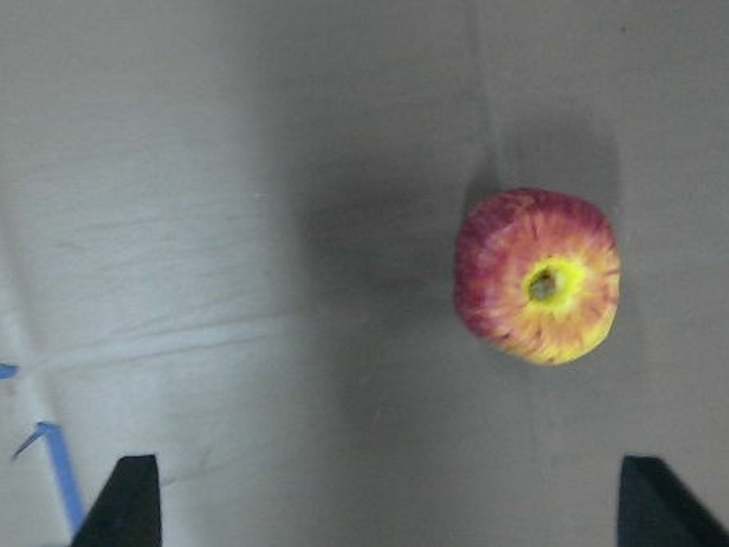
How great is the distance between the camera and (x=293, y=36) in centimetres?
34.2

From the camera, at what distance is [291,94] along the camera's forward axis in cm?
34.8

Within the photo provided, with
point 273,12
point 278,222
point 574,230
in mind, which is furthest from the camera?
point 278,222

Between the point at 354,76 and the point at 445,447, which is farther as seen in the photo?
the point at 445,447

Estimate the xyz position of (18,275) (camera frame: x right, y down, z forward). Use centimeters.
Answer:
(-17.3, 0.1, 36.4)

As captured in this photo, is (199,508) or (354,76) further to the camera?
(199,508)

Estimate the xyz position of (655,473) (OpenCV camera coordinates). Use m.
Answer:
(0.053, 0.036, 0.143)

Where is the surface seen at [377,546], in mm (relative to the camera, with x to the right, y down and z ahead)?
(6, 143, 405)

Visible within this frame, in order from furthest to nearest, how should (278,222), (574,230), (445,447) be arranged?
(445,447) > (278,222) > (574,230)

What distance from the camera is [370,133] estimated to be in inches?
13.95

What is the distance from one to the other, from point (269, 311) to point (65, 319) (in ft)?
0.338

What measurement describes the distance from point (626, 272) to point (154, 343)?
0.236 metres

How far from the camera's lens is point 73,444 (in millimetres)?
385

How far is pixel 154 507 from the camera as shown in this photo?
144 millimetres

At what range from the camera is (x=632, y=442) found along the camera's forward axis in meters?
0.397

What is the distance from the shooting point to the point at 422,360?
381mm

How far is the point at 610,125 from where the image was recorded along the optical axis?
359 millimetres

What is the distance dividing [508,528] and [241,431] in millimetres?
148

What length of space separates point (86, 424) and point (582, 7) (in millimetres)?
318

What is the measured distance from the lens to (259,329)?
1.227 feet

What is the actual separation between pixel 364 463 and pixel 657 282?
172mm

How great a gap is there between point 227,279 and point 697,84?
0.794 ft

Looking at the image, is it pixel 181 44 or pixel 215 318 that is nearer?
pixel 181 44
